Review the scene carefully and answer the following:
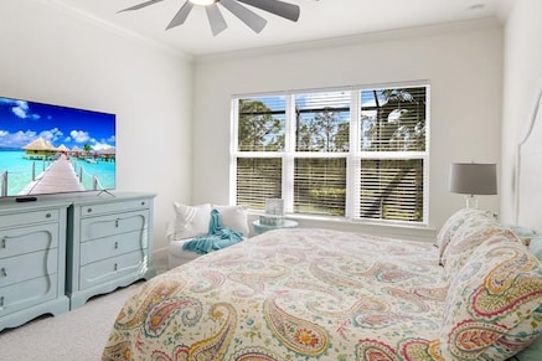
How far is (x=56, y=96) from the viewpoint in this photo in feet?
11.2

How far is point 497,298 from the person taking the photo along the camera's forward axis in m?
1.11

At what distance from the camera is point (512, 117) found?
288 cm

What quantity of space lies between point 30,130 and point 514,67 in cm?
403

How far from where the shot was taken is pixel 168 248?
4.22 m

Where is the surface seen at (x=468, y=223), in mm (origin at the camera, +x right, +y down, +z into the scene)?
(1111, 240, 1988)

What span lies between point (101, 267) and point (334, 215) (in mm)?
2549

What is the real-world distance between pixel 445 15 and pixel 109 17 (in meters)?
3.38

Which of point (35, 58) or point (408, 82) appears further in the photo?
point (408, 82)

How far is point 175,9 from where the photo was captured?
135 inches

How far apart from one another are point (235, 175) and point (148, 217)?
142 centimetres

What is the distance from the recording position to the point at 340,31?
12.7 feet

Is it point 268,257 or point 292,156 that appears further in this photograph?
point 292,156

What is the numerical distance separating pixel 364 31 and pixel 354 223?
218 cm

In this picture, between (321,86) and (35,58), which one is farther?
(321,86)

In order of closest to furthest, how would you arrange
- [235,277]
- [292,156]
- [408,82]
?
[235,277]
[408,82]
[292,156]

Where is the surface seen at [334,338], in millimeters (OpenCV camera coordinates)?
(231, 565, 1315)

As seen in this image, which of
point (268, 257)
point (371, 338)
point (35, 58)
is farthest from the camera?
point (35, 58)

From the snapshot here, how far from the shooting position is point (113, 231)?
350 centimetres

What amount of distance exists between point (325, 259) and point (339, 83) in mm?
2591

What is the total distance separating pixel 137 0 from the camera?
322cm

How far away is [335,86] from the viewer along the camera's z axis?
13.7ft

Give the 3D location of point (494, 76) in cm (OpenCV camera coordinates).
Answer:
(222, -104, 343)
